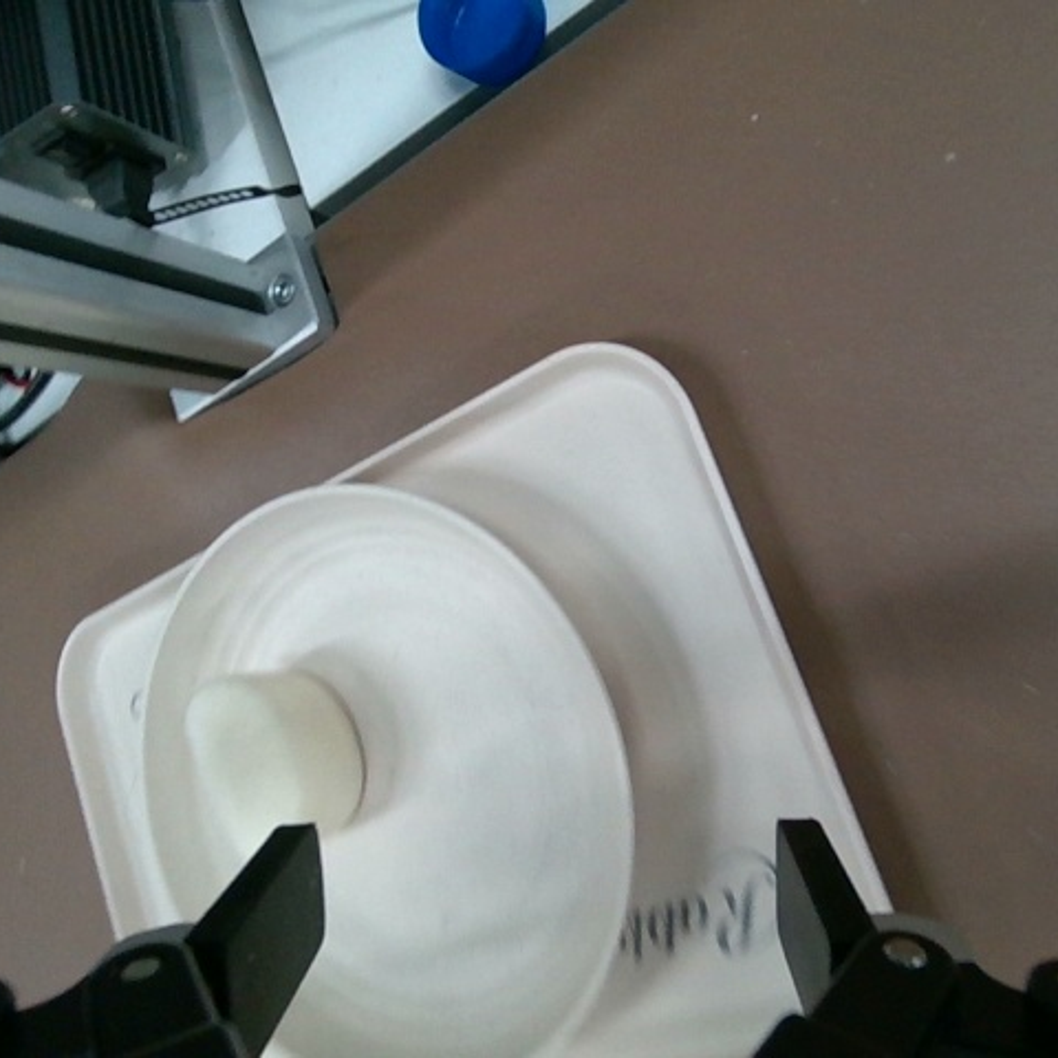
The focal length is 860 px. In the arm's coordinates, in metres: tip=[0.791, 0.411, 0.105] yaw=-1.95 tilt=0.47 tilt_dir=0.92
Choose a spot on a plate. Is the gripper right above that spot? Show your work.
Plate: pixel (468, 730)
Where the gripper would land: (713, 734)
Offset right in the image ≈ -0.087 m
Offset up in the image ≈ -0.007 m
Image right, in the arm's axes = (cos(yaw), sin(yaw)) = (cos(-1.95), sin(-1.95)) = (-0.370, -0.929)
Image up, in the arm's axes = (-sin(yaw), cos(yaw)) = (0.929, -0.370)
Move = offset right · image right + offset up · image up = -0.087 · (-0.370, -0.929) + (-0.007) · (0.929, -0.370) = (0.026, 0.083) m
Target = tip + move = (0.791, 0.411) + (0.026, 0.083) = (0.817, 0.494) m
Length of the move = √(0.026² + 0.083²) = 0.087 m
Lined up (within 0.02 m)? 0.087 ≥ 0.02, so no
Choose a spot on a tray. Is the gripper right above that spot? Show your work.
Tray: pixel (668, 552)
Where the gripper would land: (713, 734)
Offset right in the image ≈ -0.013 m
Offset up in the image ≈ 0.054 m
Image right, in the arm's axes = (cos(yaw), sin(yaw)) = (cos(-1.95), sin(-1.95)) = (-0.370, -0.929)
Image up, in the arm's axes = (-sin(yaw), cos(yaw)) = (0.929, -0.370)
Move = offset right · image right + offset up · image up = -0.013 · (-0.370, -0.929) + 0.054 · (0.929, -0.370) = (0.055, -0.008) m
Target = tip + move = (0.791, 0.411) + (0.055, -0.008) = (0.846, 0.403) m
Length of the move = √(0.055² + (-0.008)²) = 0.056 m
Lined up (within 0.02 m)? 0.056 ≥ 0.02, so no
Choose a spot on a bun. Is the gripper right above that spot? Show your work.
Bun: pixel (276, 748)
Where the gripper would land: (713, 734)
Offset right in the image ≈ -0.150 m
Offset up in the image ≈ -0.012 m
Image right, in the arm's axes = (cos(yaw), sin(yaw)) = (cos(-1.95), sin(-1.95)) = (-0.370, -0.929)
Image up, in the arm's axes = (-sin(yaw), cos(yaw)) = (0.929, -0.370)
Move = offset right · image right + offset up · image up = -0.150 · (-0.370, -0.929) + (-0.012) · (0.929, -0.370) = (0.044, 0.144) m
Target = tip + move = (0.791, 0.411) + (0.044, 0.144) = (0.835, 0.555) m
Length of the move = √(0.044² + 0.144²) = 0.151 m
Lined up (within 0.02 m)? 0.151 ≥ 0.02, so no
